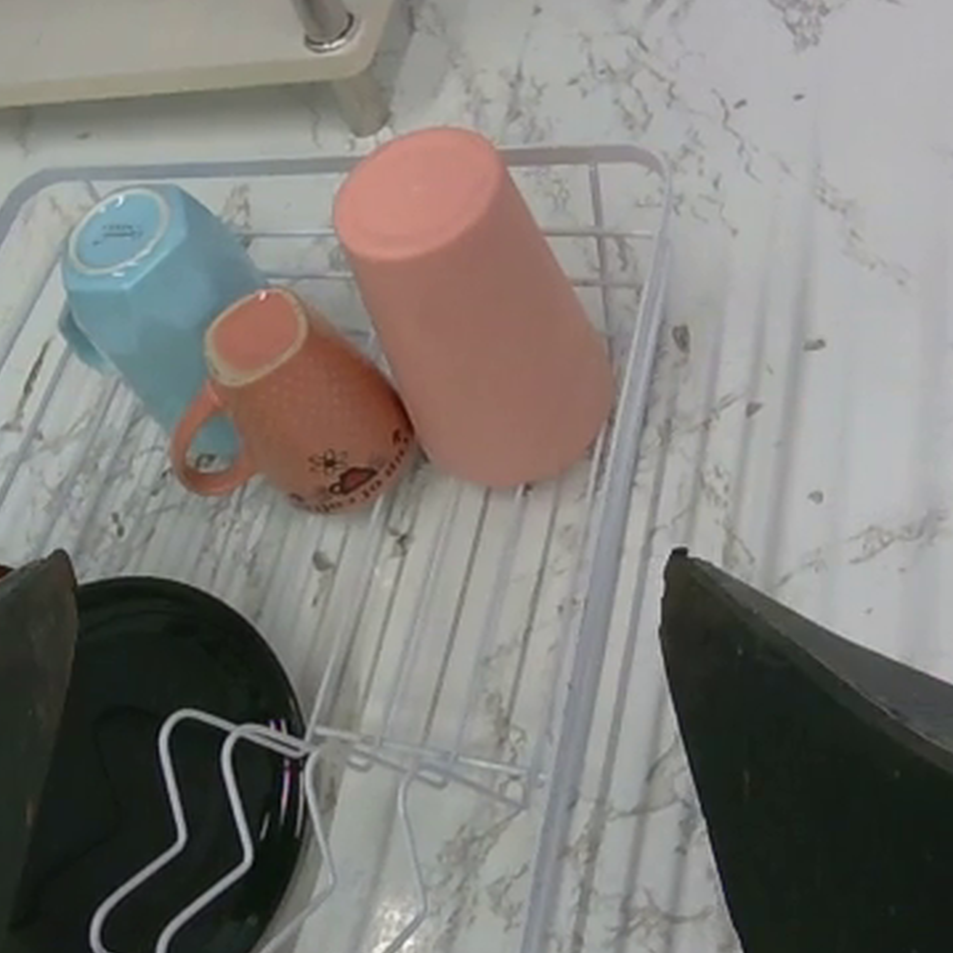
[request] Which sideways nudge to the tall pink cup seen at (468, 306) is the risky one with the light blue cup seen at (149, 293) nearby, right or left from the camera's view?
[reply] left
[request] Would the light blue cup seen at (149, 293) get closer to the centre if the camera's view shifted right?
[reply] no
